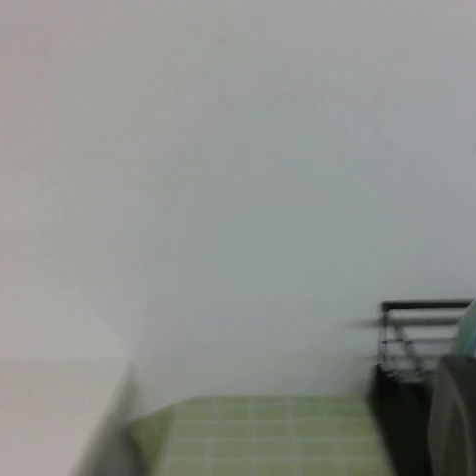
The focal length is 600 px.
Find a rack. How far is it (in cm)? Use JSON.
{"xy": [416, 329], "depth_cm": 84.1}
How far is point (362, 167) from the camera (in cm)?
76.8
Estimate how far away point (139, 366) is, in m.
0.853
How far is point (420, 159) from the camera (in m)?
0.765
